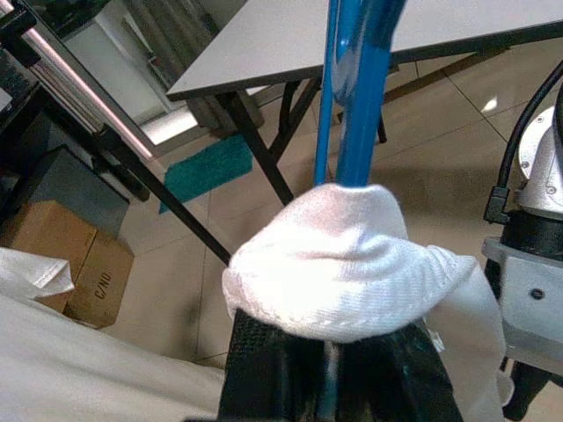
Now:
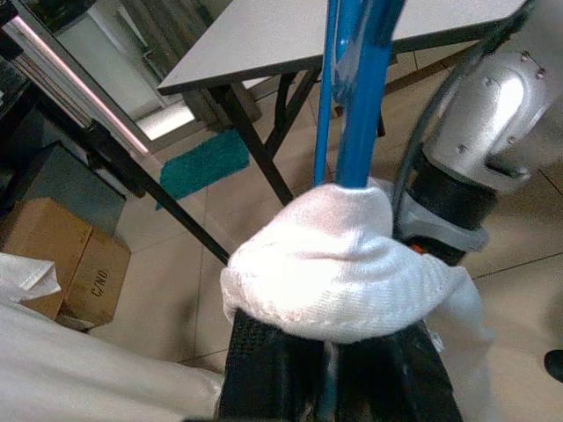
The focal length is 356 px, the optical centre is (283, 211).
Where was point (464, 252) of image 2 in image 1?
moved
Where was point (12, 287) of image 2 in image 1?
[26, 285]
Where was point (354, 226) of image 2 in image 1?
moved
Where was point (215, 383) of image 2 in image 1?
[218, 384]
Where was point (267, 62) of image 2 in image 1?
[273, 70]
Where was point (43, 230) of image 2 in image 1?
[49, 232]
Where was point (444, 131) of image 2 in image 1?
moved
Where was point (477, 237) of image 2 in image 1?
moved
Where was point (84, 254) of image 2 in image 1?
[89, 256]
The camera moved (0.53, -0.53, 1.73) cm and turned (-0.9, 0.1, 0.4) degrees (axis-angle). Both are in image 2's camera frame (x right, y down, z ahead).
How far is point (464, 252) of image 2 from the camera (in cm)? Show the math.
In image 1: it moved, so can't triangulate
Depth ≈ 24.8 cm
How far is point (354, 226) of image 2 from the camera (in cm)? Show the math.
In image 1: it moved, so can't triangulate
Depth ≈ 6.1 cm
